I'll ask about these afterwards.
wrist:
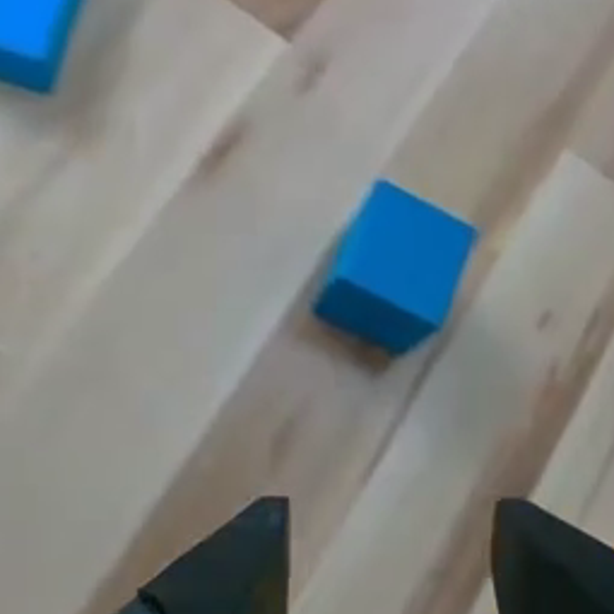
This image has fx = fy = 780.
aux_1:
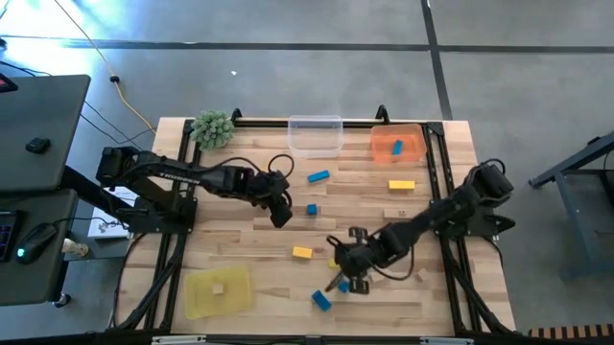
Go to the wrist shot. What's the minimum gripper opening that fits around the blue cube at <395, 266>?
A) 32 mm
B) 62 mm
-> A) 32 mm
